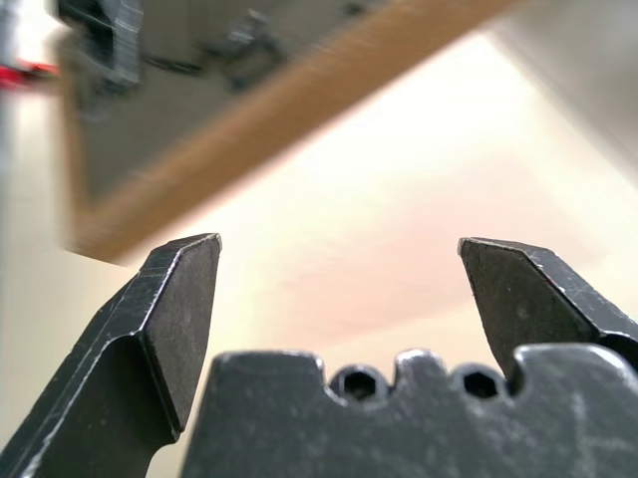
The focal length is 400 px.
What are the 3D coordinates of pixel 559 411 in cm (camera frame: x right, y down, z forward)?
(3.1, 2.2, 4.9)

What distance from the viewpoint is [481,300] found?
0.10 metres

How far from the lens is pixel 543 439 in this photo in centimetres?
4.7

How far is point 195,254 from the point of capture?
3.31 inches

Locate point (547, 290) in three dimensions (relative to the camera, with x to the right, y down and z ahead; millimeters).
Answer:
(41, 9, 69)

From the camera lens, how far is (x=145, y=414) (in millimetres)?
63

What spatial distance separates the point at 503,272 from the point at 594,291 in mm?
19

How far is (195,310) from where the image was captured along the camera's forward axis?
0.08m

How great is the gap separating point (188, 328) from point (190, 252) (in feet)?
0.05

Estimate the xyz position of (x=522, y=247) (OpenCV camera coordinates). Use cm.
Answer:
(4.2, 0.2, 7.9)

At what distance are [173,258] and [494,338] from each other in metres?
0.07

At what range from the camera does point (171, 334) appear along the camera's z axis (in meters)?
0.07

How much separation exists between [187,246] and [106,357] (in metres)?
0.03

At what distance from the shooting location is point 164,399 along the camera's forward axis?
2.58 inches

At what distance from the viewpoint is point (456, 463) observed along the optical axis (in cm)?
4.5

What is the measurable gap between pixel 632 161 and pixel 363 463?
0.26 meters

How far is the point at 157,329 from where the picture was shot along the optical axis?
6.3 cm
